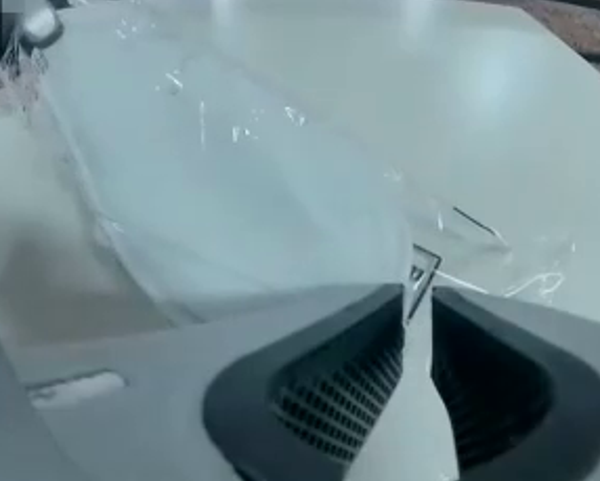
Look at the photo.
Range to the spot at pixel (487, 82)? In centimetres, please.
23.3cm
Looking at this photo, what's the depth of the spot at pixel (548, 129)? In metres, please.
0.194m
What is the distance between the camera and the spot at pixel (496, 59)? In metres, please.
0.252m
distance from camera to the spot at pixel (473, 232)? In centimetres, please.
16.3cm
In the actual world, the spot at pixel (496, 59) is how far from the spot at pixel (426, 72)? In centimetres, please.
9.7cm
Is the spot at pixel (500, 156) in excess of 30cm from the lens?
No
